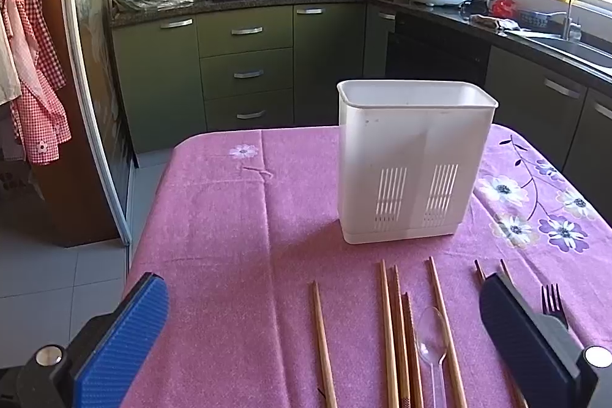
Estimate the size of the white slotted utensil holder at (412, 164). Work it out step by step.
Physical size ≈ 16.5 cm
Opposite edges: (417, 80), (418, 238)
Apparent size = sqrt((418 - 417)^2 + (238 - 80)^2) = 158 px
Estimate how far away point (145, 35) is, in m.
1.50
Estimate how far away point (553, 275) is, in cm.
34.1
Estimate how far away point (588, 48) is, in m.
1.12
